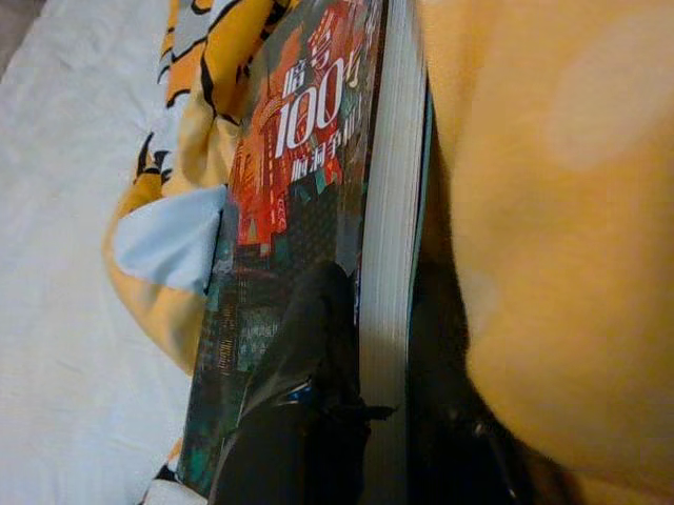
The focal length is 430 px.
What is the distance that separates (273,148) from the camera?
0.163m

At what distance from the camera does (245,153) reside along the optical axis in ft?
0.622

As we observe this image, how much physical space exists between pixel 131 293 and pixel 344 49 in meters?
0.149

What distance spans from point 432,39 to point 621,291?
0.059 m

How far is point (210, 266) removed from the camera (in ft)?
0.636

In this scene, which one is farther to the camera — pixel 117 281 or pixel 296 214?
pixel 117 281

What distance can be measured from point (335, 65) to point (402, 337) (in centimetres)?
9.2

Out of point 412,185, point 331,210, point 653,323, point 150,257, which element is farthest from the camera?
point 150,257

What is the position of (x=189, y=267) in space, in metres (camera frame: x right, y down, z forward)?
(-0.068, 0.010, 0.196)

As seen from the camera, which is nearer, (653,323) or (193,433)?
(653,323)

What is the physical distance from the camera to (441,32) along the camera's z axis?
8.3 centimetres

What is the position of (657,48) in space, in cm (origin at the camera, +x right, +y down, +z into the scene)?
(5.2, -3.2, 6.7)

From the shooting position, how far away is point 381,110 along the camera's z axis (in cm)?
9.7

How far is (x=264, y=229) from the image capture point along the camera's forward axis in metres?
0.155

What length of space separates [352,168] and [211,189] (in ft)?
0.403

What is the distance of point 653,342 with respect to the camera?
2.47 inches

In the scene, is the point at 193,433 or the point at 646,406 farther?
the point at 193,433

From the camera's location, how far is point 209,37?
23.5 cm

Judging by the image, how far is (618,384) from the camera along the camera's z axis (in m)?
0.065

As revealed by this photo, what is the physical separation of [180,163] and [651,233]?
0.215 meters

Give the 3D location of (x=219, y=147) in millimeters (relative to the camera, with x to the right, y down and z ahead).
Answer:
(-62, -53, 228)

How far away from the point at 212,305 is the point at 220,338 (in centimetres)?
2.1

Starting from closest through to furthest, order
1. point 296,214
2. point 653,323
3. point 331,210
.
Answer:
point 653,323 < point 331,210 < point 296,214
